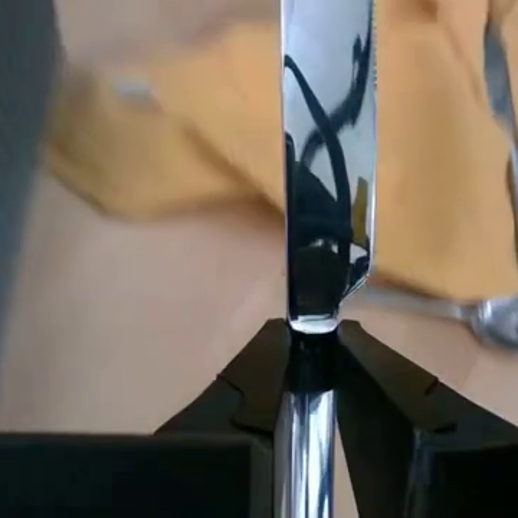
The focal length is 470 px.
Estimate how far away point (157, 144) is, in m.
0.262
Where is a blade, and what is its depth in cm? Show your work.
Position in the image: (328, 33)
Endpoints: (285, 166), (376, 166)
Span in pixels = 376 - 285 = 91 px
True span ~ 1.8 cm
Distance from the camera = focal length * true span / span in pixels = 470 * 1.8 / 91 = 9.3 cm
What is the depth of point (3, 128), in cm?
21.0
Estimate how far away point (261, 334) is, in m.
0.096
